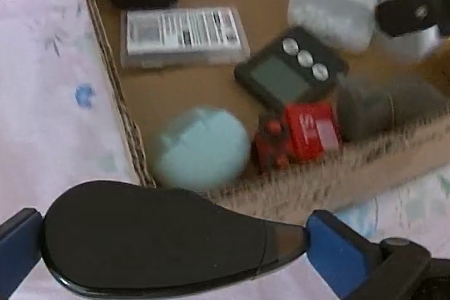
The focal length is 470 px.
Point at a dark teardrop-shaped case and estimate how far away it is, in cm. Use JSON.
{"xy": [157, 248], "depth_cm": 13.5}
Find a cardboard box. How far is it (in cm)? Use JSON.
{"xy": [432, 136], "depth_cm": 22.6}
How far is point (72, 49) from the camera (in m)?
0.347
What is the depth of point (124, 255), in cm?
13.3
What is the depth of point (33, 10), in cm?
37.1
